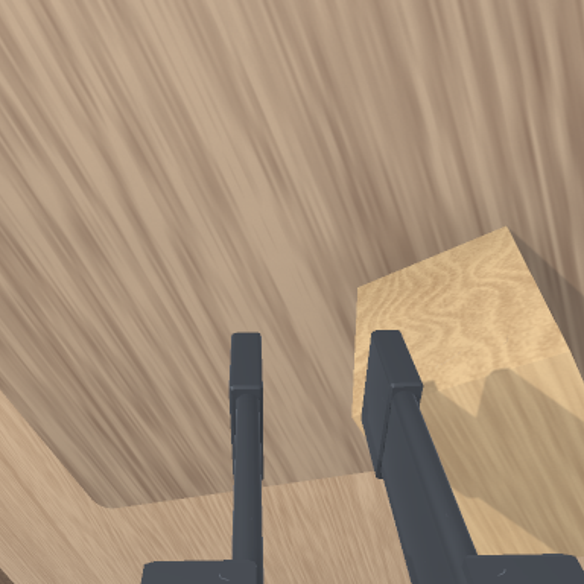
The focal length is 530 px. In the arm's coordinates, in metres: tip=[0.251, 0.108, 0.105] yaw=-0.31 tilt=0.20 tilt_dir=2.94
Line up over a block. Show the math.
Block: at (502, 403)
Where the gripper would land: (338, 199)
Gap right in the image: about 0.052 m
Gap up in the image: about -0.027 m
Image right, in the arm's axes = (cos(yaw), sin(yaw)) = (cos(-0.31), sin(-0.31)) = (0.952, -0.305)
Image up, in the arm's axes = (-sin(yaw), cos(yaw)) = (0.305, 0.952)
Move = gap right * image right + gap up * image up = 0.052 * (0.952, -0.305) + (-0.027) * (0.305, 0.952) = (0.041, -0.042) m
Target = tip + move = (0.251, 0.108) + (0.041, -0.042) = (0.292, 0.066) m
Length of the move = sqrt(0.041^2 + (-0.042)^2) = 0.059 m
Already lined up (within 0.02 m)? 0.059 >= 0.02, so no
